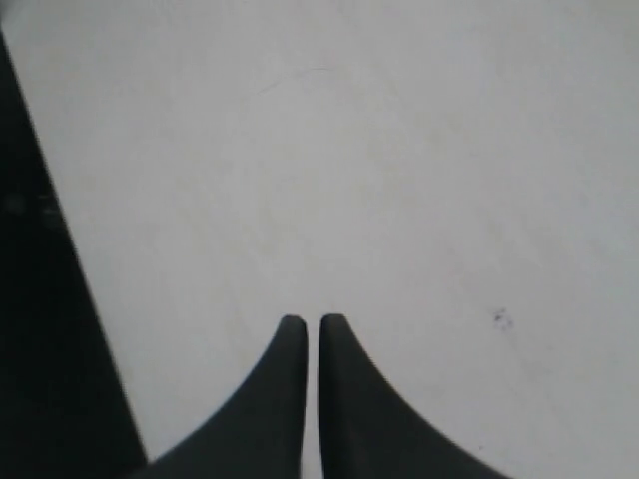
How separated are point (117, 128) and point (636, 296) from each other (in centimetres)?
35.2

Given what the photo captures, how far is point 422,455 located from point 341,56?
314mm

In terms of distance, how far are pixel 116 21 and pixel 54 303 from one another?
0.708 ft

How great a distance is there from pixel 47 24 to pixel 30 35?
16mm

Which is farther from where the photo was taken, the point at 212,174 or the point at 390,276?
the point at 212,174

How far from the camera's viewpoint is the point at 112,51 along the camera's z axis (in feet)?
1.234

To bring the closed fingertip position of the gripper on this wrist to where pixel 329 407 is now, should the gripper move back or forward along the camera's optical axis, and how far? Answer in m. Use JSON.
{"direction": "back", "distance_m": 0.036}

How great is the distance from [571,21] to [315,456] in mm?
317

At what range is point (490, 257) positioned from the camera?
0.295m

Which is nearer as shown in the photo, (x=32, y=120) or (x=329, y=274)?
(x=329, y=274)

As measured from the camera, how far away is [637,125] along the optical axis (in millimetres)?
298

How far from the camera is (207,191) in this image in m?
0.337

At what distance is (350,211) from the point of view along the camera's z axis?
317 millimetres

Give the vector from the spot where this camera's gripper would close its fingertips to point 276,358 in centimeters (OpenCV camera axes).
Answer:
(-0.7, -0.6, -2.7)

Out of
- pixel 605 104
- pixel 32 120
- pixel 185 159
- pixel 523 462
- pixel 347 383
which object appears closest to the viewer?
pixel 347 383

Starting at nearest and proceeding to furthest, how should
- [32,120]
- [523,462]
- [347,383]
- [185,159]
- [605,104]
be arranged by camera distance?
[347,383], [523,462], [605,104], [185,159], [32,120]

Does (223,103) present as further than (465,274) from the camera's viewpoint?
Yes

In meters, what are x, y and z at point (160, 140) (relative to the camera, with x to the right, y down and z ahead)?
(-0.113, -0.056, 0.352)

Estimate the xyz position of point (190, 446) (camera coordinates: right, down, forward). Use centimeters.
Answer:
(-1.7, 3.0, 6.5)

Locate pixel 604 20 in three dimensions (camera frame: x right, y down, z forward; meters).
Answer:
(0.183, -0.127, 0.317)

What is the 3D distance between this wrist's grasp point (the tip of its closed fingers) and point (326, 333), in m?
0.016

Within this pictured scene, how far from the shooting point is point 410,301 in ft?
0.976

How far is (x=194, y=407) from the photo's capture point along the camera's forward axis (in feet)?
1.005

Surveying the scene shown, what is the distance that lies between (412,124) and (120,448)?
0.278 metres

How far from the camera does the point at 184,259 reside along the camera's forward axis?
32.9 cm

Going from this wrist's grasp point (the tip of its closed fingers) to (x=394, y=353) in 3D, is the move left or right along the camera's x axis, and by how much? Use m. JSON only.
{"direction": "right", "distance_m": 0.046}

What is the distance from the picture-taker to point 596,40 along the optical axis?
1.032 feet
